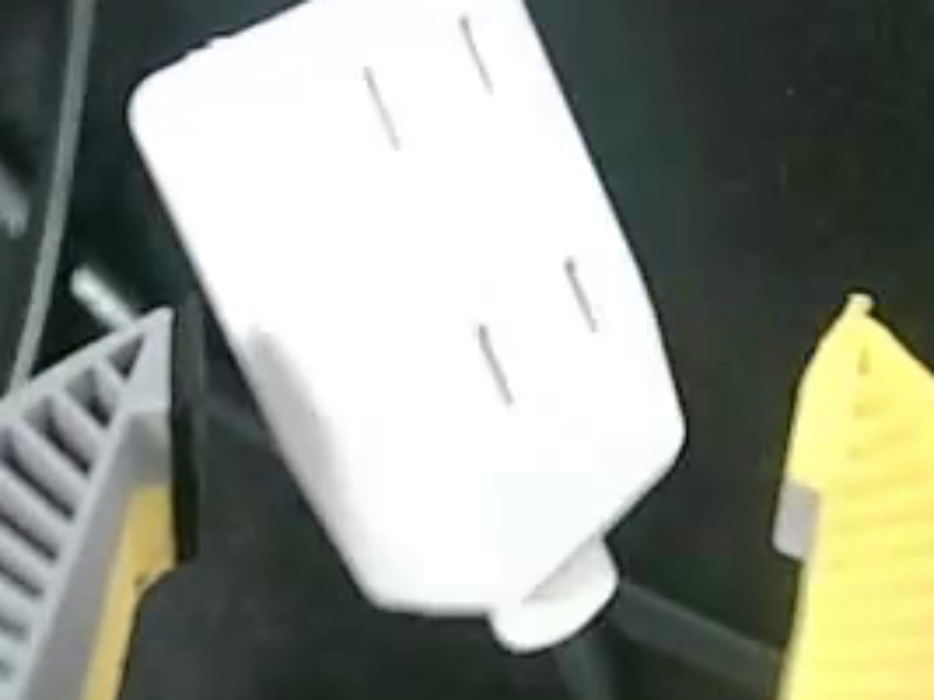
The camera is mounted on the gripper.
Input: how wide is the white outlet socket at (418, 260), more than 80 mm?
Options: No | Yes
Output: No
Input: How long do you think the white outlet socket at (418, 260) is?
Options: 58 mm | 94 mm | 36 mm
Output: 58 mm
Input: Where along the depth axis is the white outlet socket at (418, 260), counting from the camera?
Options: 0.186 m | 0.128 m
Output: 0.128 m
